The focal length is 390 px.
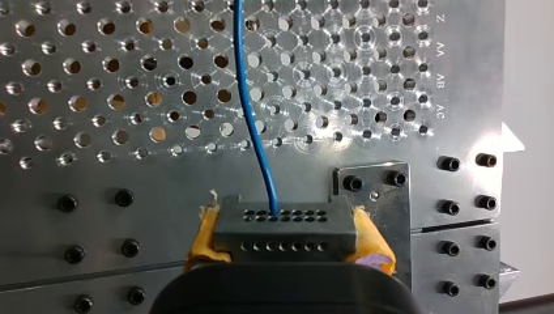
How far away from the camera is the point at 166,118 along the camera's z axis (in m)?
0.228

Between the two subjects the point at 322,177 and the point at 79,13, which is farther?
the point at 322,177

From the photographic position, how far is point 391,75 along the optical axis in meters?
0.253

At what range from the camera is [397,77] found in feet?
0.834

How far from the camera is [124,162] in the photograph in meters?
0.227

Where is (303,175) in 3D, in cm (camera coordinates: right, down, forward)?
(1.6, 0.5, 25.1)

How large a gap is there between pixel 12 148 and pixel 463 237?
0.952ft

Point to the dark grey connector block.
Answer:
(288, 221)

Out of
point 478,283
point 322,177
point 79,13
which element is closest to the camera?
point 79,13

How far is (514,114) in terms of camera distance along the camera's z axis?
0.308 meters

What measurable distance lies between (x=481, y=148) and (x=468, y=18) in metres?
0.087

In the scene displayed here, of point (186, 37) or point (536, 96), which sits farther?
point (536, 96)

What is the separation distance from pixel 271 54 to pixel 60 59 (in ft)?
0.378

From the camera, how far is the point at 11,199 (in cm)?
21.7

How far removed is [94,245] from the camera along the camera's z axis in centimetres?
23.0

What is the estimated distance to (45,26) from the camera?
0.208m

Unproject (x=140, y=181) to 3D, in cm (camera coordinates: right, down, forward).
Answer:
(-8.1, 0.8, 23.0)

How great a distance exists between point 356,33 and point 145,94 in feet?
0.432
